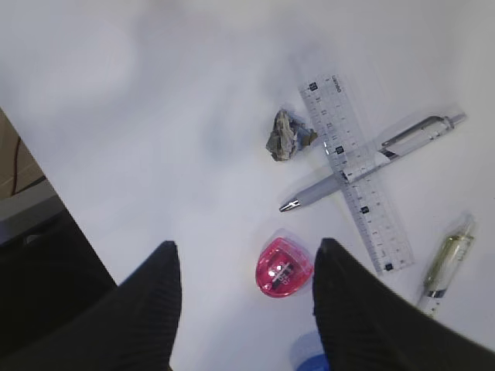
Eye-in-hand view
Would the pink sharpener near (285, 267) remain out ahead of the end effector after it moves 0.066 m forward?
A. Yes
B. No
A.
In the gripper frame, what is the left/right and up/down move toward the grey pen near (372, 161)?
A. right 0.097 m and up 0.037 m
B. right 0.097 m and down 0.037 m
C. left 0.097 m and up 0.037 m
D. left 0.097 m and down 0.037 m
B.
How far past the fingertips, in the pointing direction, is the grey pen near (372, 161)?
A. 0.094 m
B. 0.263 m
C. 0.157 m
C.
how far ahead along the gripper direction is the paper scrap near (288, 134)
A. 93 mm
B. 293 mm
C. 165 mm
C.
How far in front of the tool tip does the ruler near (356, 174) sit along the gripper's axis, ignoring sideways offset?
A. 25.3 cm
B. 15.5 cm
B.
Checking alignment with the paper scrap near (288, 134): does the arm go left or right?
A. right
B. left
A.
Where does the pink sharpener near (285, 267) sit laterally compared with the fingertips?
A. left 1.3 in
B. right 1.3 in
B.
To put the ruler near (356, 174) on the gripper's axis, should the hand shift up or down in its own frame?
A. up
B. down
B.
